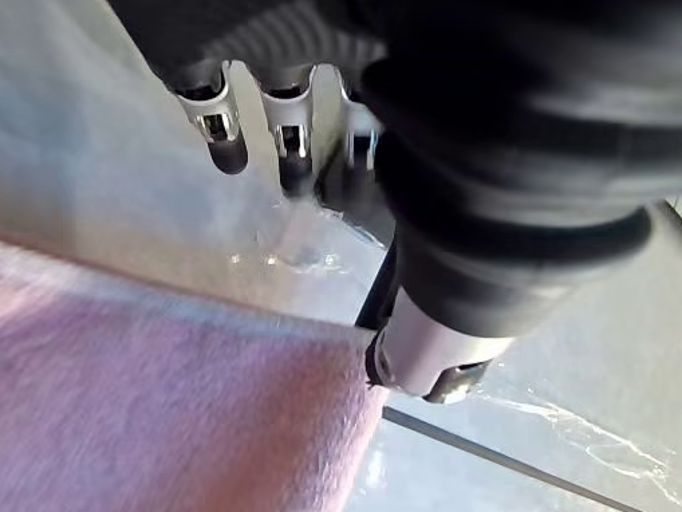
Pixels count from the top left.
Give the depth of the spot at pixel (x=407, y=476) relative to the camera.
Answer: 8.5 inches
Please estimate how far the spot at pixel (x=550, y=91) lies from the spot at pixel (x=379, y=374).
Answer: 3.2 inches
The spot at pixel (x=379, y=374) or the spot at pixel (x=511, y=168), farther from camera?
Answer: the spot at pixel (x=379, y=374)
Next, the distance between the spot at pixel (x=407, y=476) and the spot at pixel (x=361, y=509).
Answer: 1.2 inches
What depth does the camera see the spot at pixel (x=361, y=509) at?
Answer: 7.8 inches
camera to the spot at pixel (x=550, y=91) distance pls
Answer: 1.6 inches
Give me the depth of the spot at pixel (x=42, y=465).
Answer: 5.3 inches
